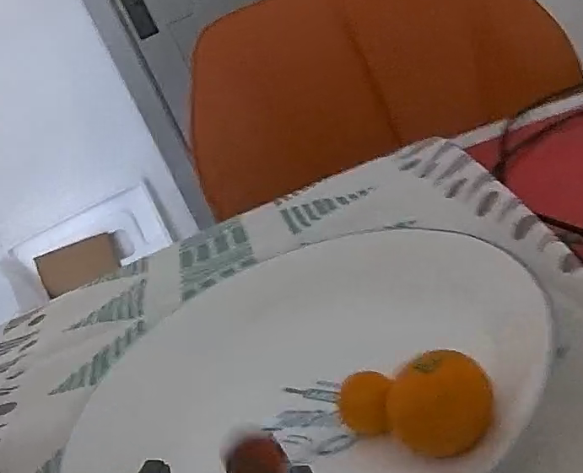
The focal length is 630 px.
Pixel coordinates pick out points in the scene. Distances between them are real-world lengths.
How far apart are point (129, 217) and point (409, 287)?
1522 millimetres

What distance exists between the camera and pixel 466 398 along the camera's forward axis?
0.649 ft

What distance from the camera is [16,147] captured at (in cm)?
163.1

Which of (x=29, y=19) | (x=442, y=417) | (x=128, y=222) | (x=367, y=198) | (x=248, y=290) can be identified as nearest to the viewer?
(x=442, y=417)

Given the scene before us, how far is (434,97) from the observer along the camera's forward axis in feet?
2.458

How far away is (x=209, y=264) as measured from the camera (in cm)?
45.9

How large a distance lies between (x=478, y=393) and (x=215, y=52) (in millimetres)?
616

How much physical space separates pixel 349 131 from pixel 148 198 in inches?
42.06

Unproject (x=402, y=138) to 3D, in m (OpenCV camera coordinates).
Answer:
(0.136, -0.122, 0.765)

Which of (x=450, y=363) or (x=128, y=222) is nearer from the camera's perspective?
(x=450, y=363)

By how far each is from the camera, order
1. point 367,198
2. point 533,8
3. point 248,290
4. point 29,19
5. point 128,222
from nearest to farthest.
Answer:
1. point 248,290
2. point 367,198
3. point 533,8
4. point 29,19
5. point 128,222

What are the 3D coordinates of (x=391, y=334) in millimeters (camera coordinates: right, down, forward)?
(45, 43, 279)

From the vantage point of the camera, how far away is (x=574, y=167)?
39.8cm

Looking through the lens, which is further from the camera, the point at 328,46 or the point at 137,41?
the point at 137,41

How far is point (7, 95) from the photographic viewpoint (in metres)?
1.580

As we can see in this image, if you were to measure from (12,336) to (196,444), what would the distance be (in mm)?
304

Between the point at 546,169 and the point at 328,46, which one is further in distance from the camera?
the point at 328,46

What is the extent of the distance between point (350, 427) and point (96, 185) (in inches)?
62.56

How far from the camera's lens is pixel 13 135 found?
1.620m

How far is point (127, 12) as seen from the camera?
61.09 inches

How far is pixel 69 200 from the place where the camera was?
1.705m

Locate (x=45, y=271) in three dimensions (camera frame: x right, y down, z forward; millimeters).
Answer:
(-705, 90, 1716)

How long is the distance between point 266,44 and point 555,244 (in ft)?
1.762
